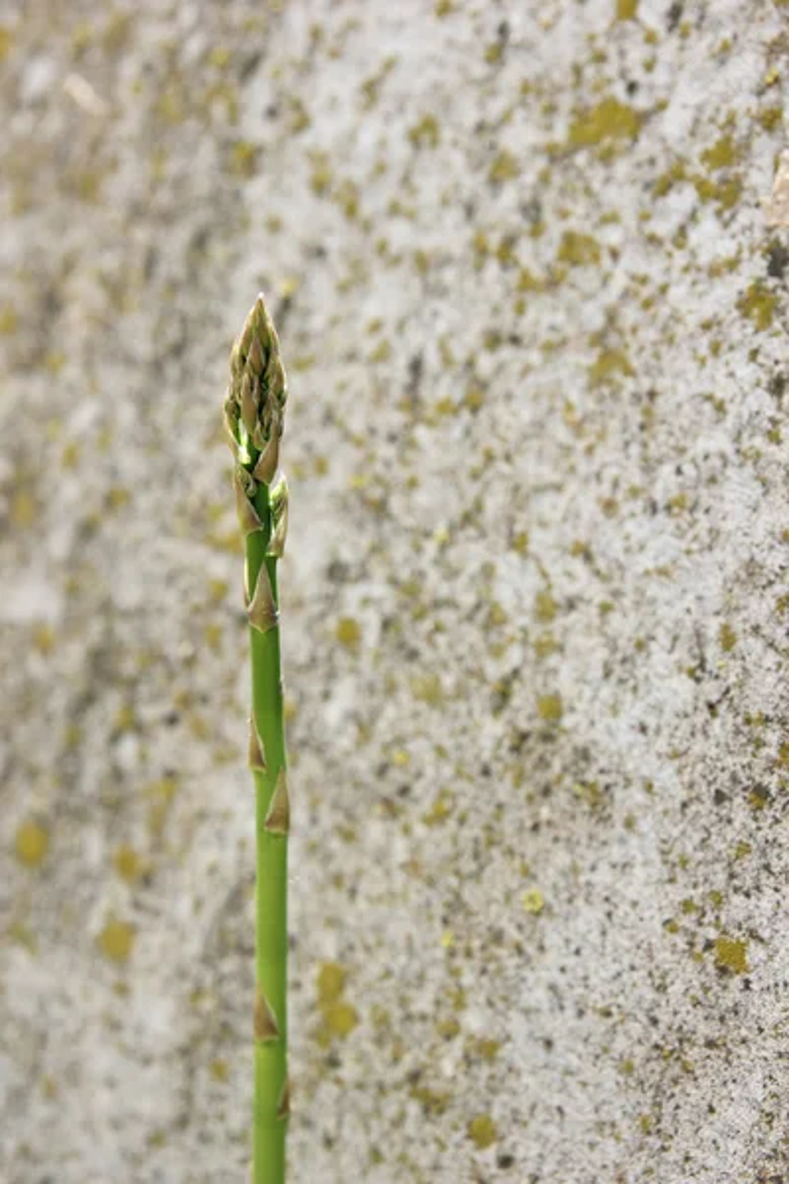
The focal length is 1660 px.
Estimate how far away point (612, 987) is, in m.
0.334
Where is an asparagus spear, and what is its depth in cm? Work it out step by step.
Pixel: (265, 723)
Edges: (257, 304), (273, 1181)
Span in pixels = √((273 - 257)² + (1181 - 304)²) = 877 px
True span ≈ 16.0 cm
Distance = focal length × true span / span in pixels = 1660 × 16.0 / 877 = 30.3 cm
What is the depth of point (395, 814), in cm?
37.2
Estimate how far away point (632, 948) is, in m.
0.333
